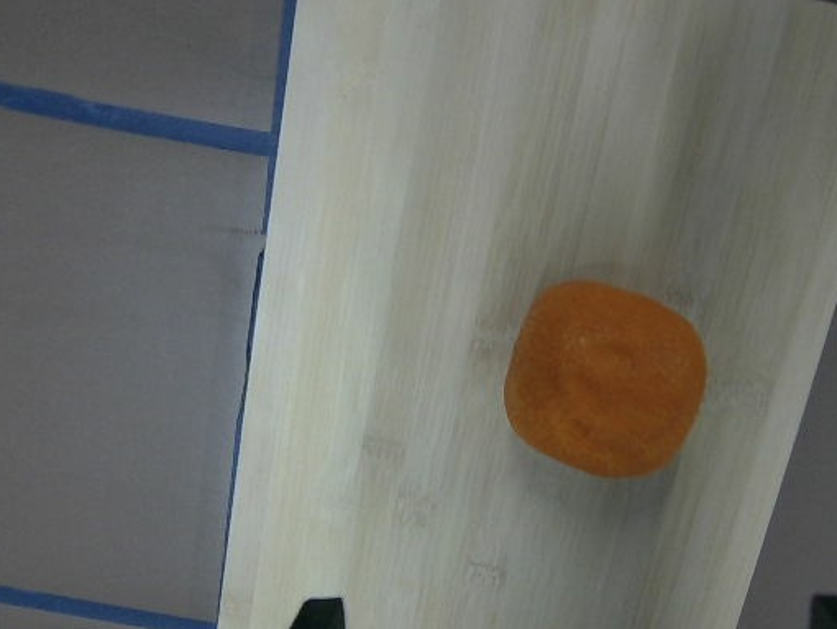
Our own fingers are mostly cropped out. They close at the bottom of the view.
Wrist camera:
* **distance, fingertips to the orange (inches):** 4.5
